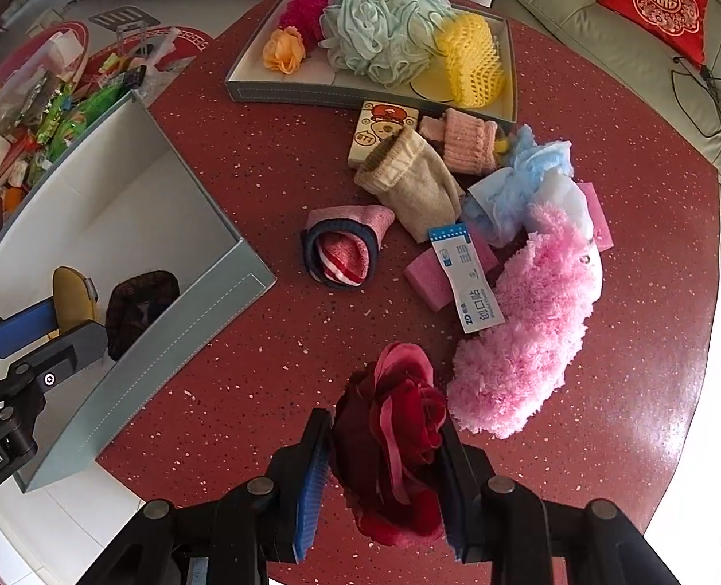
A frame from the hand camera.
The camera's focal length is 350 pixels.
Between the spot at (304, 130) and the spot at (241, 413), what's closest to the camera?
The spot at (241, 413)
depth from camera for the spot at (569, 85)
Approximately 35.0 cm
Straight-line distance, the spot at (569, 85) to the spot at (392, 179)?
Approximately 33.0 cm
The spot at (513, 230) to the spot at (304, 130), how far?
Approximately 21.7 cm
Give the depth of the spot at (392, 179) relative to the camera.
Approximately 25.9 cm
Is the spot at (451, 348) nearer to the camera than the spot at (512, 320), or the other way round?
The spot at (512, 320)
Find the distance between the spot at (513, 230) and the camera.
Approximately 26.7 cm
